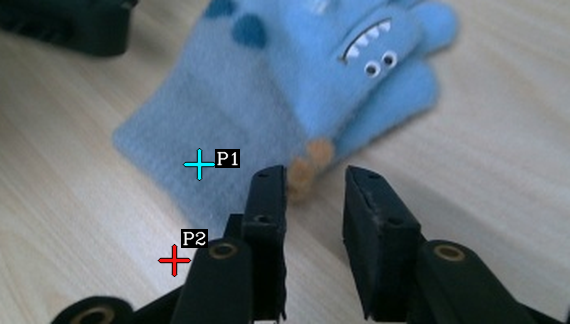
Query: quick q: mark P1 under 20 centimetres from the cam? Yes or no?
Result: Yes
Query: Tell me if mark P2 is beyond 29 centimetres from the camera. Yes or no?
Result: No
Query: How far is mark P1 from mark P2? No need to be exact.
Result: 6 centimetres
